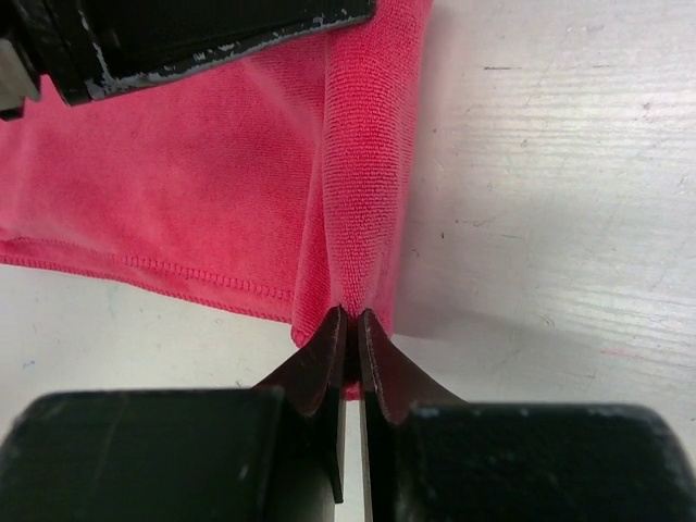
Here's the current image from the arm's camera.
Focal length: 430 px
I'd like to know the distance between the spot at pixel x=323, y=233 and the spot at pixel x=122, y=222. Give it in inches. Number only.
5

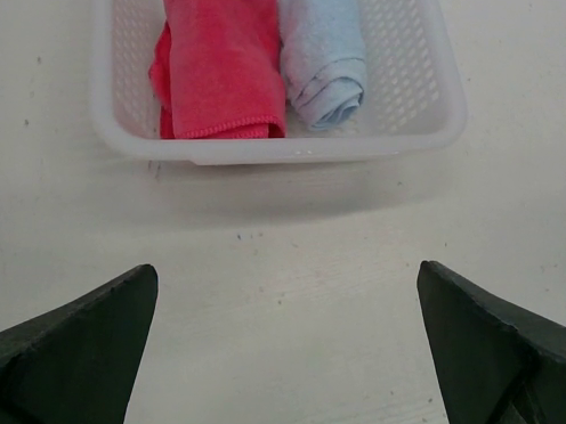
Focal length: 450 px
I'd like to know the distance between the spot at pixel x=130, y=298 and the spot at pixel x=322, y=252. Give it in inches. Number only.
10

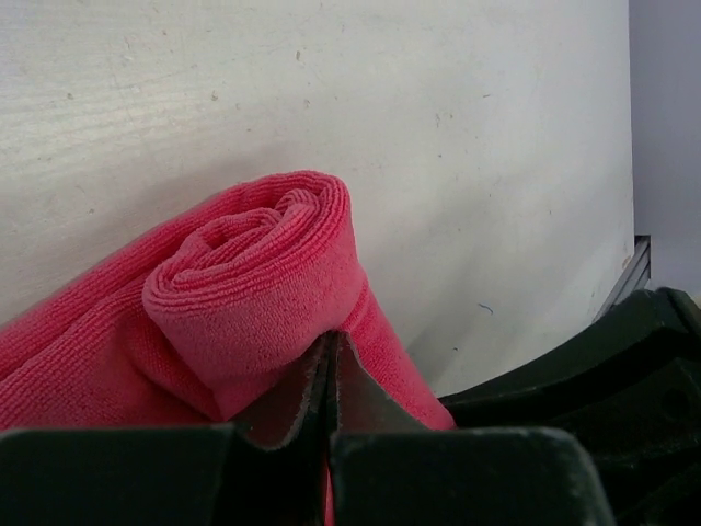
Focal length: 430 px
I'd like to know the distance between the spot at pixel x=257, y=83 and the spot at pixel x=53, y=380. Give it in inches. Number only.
5

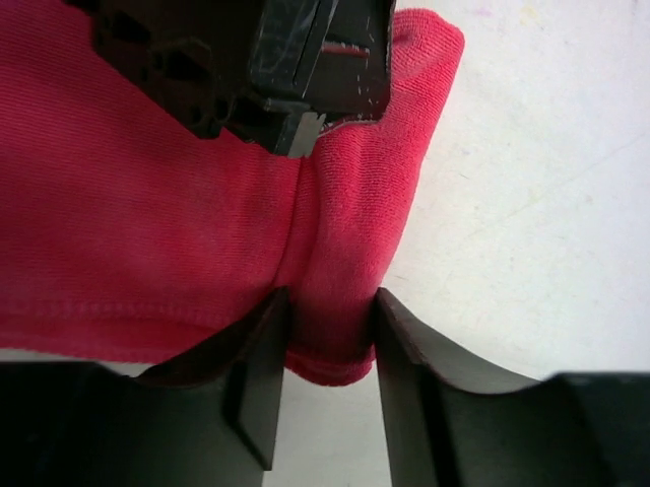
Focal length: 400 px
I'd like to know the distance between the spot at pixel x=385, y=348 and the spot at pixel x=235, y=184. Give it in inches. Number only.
3

